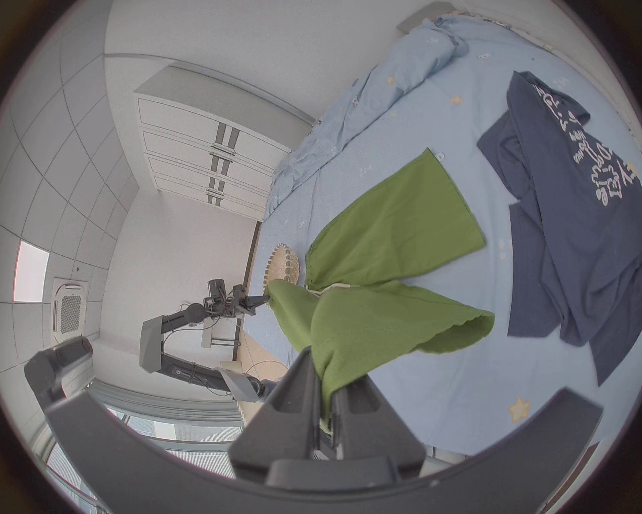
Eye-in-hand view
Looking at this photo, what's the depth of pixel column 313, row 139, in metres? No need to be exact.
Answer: Around 0.89 m.
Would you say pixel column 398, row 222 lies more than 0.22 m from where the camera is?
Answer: Yes
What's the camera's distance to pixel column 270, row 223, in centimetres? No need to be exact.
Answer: Maybe 132 cm.
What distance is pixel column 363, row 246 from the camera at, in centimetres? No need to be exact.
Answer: Roughly 41 cm from the viewpoint.
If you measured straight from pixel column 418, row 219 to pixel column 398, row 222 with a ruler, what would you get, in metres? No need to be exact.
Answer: My estimate is 0.05 m.
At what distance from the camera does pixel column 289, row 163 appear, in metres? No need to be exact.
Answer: It's 1.07 m away.
